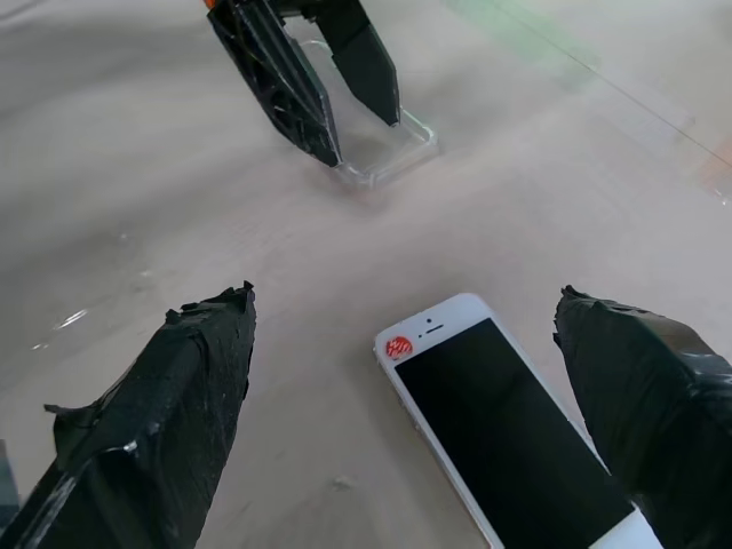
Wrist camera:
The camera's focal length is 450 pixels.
distance to the surface at x=270, y=181 minus distance to the surface at x=508, y=530 ... 8.9 cm
the phone seen at x=502, y=424 distance from viewpoint ... 17.2 cm
camera range to the case seen at x=382, y=150 ... 25.8 cm
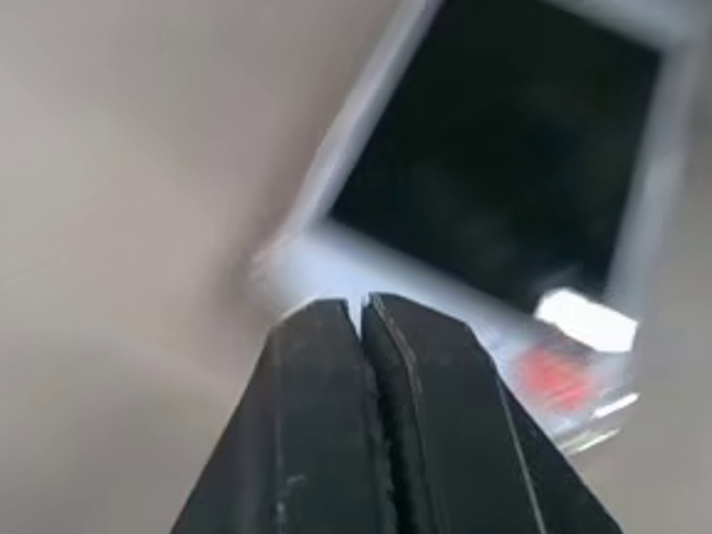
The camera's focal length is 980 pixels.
the surface at x=545, y=478 distance from viewpoint ... 6.7 cm
camera range to the surface at x=152, y=359 ... 14.3 cm
